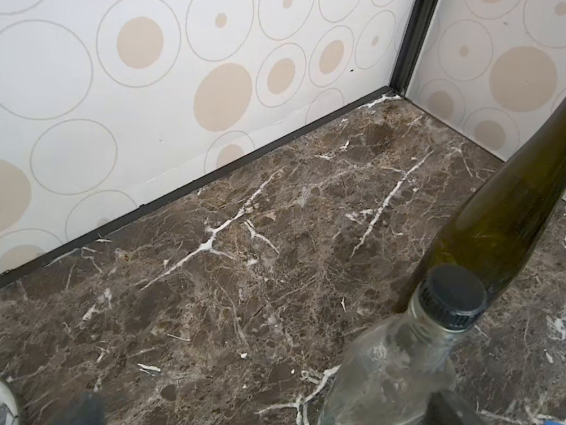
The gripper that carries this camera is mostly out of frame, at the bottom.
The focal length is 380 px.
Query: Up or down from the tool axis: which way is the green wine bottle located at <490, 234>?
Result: The gripper should go down.
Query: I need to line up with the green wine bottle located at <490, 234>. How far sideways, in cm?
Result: 19.2 centimeters right, roughly.
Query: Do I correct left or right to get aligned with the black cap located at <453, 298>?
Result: I'm going with right.
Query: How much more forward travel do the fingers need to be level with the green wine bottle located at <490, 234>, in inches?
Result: About 8.2 inches.
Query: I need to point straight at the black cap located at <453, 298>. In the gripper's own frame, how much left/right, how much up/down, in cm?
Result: Go 8.8 centimeters right and 3.1 centimeters down.
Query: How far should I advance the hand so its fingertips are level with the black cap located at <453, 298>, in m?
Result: 0.074 meters in the pointing direction.
